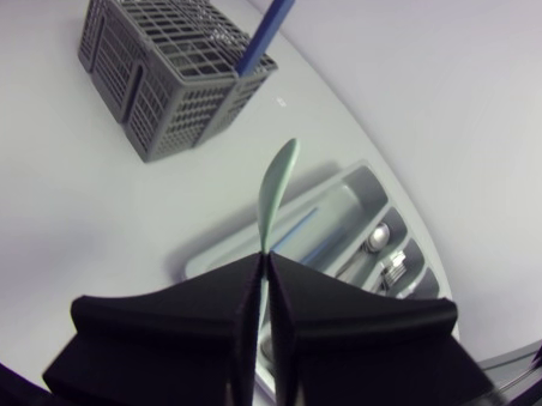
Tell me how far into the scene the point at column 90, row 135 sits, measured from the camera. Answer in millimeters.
241 millimeters
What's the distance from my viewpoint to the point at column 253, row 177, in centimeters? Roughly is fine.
36 centimeters
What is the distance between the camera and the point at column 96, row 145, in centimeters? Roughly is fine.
24 centimeters
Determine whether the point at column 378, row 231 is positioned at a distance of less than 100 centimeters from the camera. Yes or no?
Yes
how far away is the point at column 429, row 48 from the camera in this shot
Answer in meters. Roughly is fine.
0.49 meters
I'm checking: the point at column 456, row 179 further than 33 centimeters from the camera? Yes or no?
Yes
